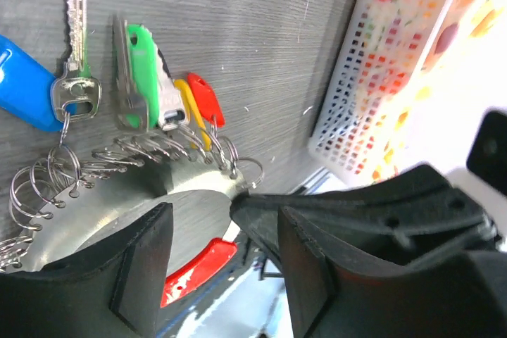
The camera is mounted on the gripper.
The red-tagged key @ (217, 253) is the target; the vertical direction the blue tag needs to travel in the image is down.
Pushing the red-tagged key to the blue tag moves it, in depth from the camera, closer
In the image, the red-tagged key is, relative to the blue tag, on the right.
